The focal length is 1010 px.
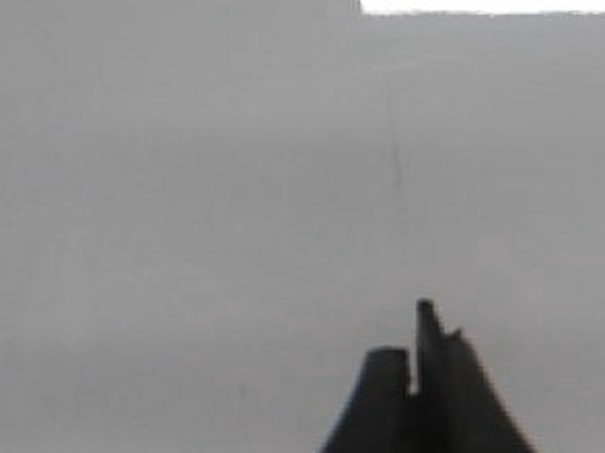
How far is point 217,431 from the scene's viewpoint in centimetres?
33.2

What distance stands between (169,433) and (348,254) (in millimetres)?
81

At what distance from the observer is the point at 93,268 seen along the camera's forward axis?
12.96 inches

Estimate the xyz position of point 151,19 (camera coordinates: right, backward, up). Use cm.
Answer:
(-4.6, -31.5, 6.4)

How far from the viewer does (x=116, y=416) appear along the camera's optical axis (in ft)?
1.103

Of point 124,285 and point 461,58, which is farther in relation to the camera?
point 124,285

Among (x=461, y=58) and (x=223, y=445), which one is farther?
(x=223, y=445)

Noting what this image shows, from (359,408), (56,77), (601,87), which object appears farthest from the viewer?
(56,77)

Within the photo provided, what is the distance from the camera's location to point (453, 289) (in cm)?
31.4

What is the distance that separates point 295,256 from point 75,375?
0.263ft

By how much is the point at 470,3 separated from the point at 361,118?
49 millimetres

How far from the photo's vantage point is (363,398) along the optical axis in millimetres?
100

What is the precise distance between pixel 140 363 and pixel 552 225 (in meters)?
0.136

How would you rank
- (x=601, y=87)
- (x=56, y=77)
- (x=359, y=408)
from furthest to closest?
(x=56, y=77) > (x=601, y=87) > (x=359, y=408)

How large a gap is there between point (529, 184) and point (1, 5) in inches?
6.78

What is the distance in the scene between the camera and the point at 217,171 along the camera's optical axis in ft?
1.047

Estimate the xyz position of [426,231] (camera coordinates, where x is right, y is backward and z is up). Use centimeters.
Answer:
(3.8, -31.3, -0.2)

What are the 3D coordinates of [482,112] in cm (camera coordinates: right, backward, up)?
(5.5, -30.5, 3.5)

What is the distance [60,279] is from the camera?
33.1cm

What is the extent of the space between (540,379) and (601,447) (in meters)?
0.029

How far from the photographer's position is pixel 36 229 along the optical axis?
0.330 m

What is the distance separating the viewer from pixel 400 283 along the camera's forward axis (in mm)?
316

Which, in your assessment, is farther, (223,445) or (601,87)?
(223,445)
